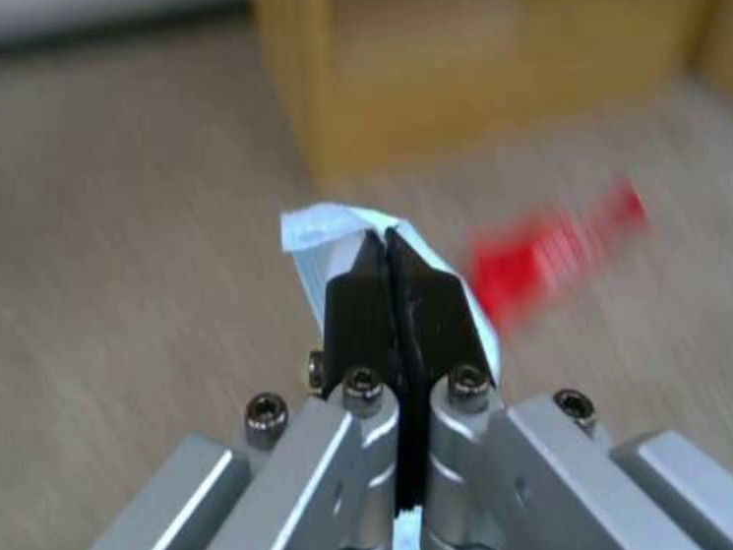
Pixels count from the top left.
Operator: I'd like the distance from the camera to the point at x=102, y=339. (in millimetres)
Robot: About 456 millimetres.
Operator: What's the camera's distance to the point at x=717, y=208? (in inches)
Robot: About 23.0 inches.
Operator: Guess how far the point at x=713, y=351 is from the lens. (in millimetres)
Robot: About 458 millimetres.
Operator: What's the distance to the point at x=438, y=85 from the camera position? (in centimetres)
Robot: About 61.4 centimetres.
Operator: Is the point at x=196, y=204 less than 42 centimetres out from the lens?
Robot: No.
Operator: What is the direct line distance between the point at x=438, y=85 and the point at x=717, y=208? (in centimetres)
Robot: About 34.9 centimetres.
